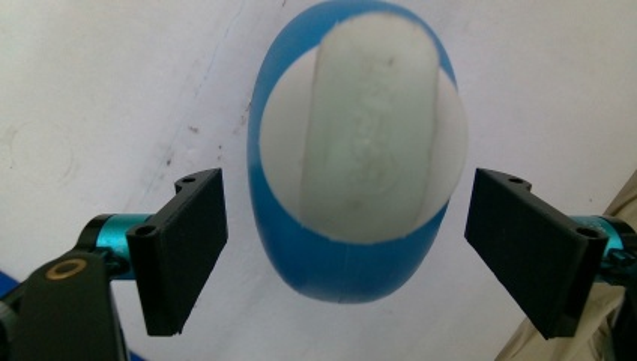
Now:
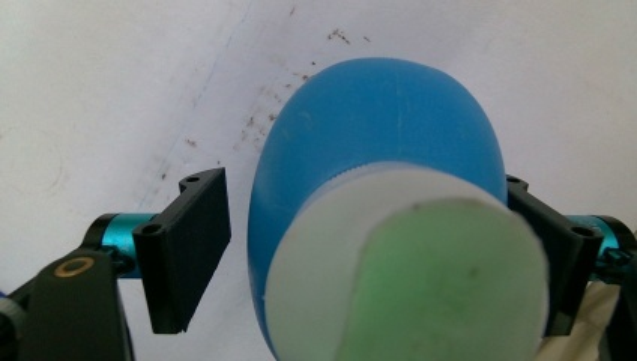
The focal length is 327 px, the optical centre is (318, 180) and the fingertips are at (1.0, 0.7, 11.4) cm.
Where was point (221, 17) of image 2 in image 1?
[218, 11]
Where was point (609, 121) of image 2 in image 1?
[584, 91]
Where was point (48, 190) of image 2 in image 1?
[60, 180]
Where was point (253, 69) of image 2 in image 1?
[249, 58]
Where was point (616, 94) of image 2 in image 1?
[589, 66]
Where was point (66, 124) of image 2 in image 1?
[77, 116]
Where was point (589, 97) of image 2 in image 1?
[564, 70]
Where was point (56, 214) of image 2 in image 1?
[68, 203]
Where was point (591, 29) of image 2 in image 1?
[561, 7]
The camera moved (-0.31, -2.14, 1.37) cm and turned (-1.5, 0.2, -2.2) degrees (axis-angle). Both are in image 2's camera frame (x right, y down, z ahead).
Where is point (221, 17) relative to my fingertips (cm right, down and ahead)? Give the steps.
Same point in image 1: (218, 11)
Lens distortion: small
Without the rotation = (218, 11) rotated by (1.5, -0.2, 2.2) degrees = (222, -4)
Disparity in y = -4 - 17 = -21 px
Pixels from centre = -4 - 180 = -184 px
Depth = (focal length * move down - pixels from centre * move ahead) / disparity = (327 * (-2.14) - (-184) * 1.37) / (-21) = (-699.78 - (-252.08)) / (-21) = -447.7 / (-21) = 21.3 cm
Right of the camera = (x - centre x) * depth / focal length = (221 - 318) * 21.3 / 327 = -6.3 cm
Down from the camera = (y - centre y) * depth / focal length = (17 - 180) * 21.3 / 327 = -10.6 cm
From the fingertips = (right, down, depth) - fingertips = (-6.3, -10.6, 21.3) - (1.0, 0.7, 11.4) = (-7.3, -11.3, 9.9) cm
Is that point where the fingertips would close? no
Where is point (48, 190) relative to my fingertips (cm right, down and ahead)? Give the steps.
Same point in image 1: (60, 180)
Lens distortion: small
Without the rotation = (60, 180) rotated by (1.5, -0.2, 2.2) degrees = (58, 161)
Disparity in y = 161 - 190 = -29 px
Pixels from centre = 161 - 180 = -19 px
Depth = (focal length * move down - pixels from centre * move ahead) / disparity = (327 * (-2.14) - (-19) * 1.37) / (-29) = (-699.78 - (-26.03)) / (-29) = -673.75 / (-29) = 23.2 cm
Right of the camera ~ -19.4 cm
Down from the camera ~ 0.7 cm
From the fingertips = (right, down, depth) - fingertips = (-19.4, 0.7, 23.2) - (1.0, 0.7, 11.4) = (-20.4, 0.0, 11.8) cm
Is that point where the fingertips would close? no
